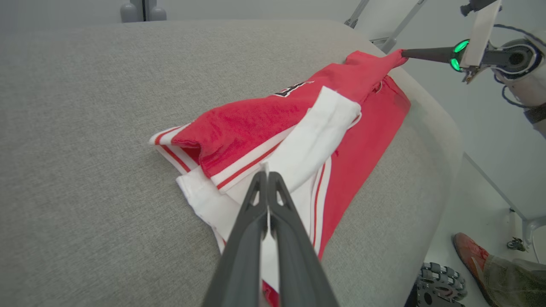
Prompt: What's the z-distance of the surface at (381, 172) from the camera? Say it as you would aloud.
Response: Twenty-nine centimetres

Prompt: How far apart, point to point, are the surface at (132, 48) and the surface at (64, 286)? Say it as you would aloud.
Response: Twenty-four centimetres

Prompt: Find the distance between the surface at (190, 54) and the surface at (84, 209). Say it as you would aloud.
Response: Twenty-one centimetres

